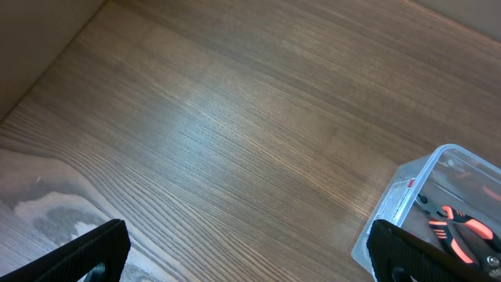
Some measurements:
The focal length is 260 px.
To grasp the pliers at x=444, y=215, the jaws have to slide right.
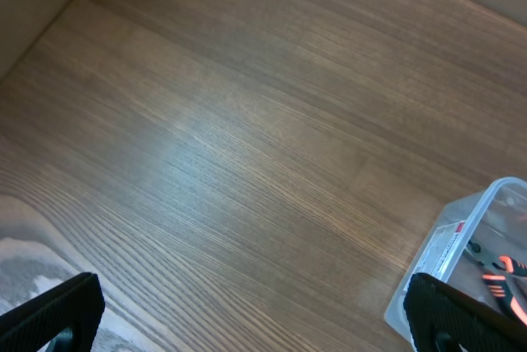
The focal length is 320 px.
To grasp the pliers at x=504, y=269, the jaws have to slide right.
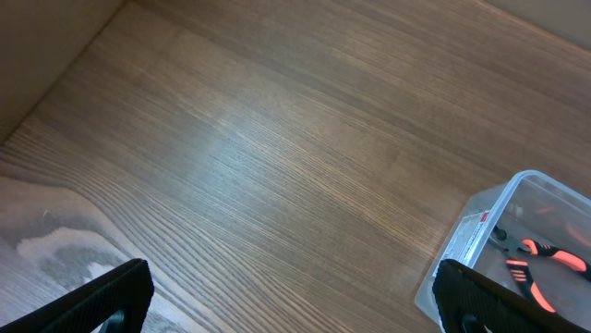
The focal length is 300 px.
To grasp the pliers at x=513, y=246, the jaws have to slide right.
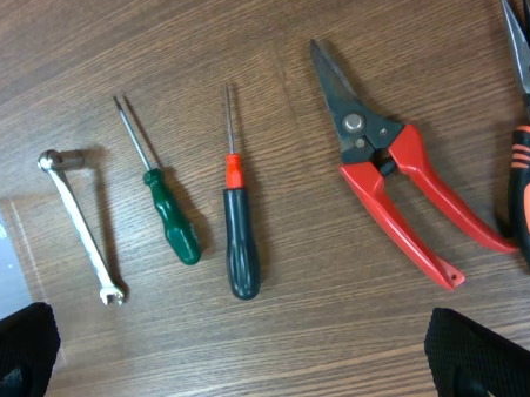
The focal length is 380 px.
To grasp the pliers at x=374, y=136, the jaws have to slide right.
